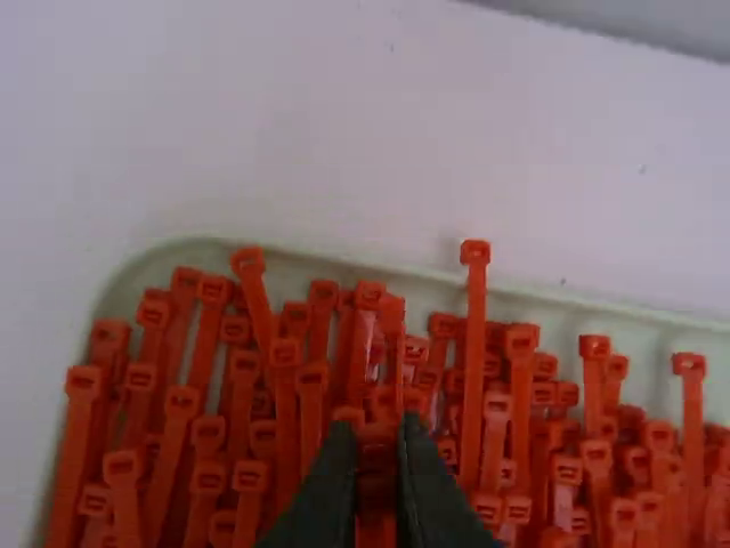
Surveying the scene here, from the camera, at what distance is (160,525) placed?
0.394ft

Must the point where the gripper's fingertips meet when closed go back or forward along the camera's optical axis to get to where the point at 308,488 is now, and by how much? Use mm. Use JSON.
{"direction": "back", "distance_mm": 31}

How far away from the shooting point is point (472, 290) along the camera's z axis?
0.474 feet

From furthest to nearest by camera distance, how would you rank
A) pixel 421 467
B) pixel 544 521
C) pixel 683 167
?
pixel 683 167
pixel 544 521
pixel 421 467

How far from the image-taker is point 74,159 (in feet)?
0.484

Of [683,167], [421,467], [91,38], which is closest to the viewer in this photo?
[421,467]

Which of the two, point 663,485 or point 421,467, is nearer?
point 421,467

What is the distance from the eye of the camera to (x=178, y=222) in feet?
0.485

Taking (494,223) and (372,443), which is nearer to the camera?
(372,443)

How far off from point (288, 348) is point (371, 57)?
11.6 centimetres

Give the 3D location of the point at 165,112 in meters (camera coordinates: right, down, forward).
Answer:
(-0.073, -0.058, 0.155)

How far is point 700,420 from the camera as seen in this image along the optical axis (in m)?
0.147

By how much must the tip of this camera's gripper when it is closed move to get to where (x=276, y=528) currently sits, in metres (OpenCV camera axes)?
(-0.013, -0.004, -0.040)

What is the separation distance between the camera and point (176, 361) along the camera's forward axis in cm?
13.4

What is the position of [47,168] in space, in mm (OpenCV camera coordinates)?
(-108, -36, 146)

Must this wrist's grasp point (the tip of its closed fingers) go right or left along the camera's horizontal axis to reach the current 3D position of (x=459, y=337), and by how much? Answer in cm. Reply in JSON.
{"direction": "right", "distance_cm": 2.8}

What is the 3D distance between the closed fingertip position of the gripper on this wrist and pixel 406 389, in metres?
0.043

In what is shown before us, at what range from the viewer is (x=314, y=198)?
158mm

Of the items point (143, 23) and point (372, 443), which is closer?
point (372, 443)

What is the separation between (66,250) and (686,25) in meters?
0.269

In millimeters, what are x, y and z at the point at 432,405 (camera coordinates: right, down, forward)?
(18, 40, 141)

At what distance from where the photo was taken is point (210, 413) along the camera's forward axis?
0.134m

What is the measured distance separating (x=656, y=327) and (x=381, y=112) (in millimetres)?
128

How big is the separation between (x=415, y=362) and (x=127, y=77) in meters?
0.141

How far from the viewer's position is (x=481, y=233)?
0.542 feet

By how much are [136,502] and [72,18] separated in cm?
16.3

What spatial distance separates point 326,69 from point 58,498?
6.37 inches
